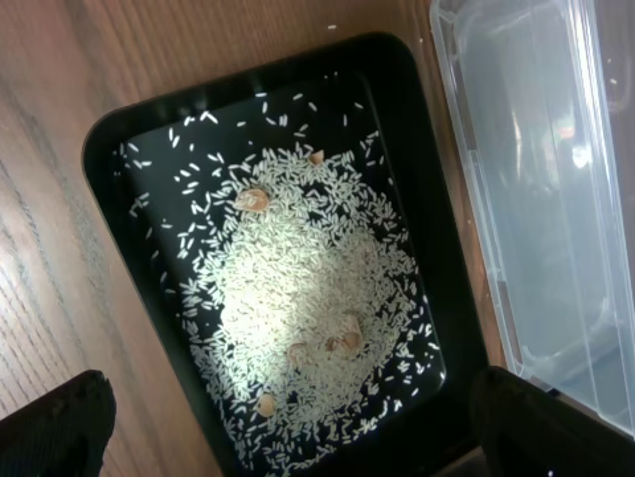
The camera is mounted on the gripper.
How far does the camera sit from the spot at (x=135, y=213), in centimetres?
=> 23.9 centimetres
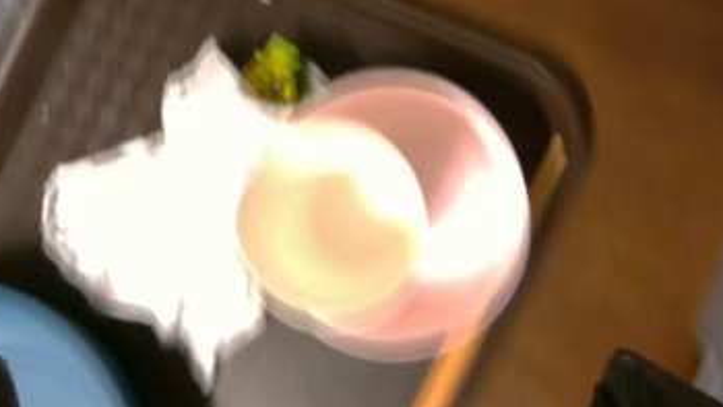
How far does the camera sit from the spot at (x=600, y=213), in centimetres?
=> 33.9 centimetres
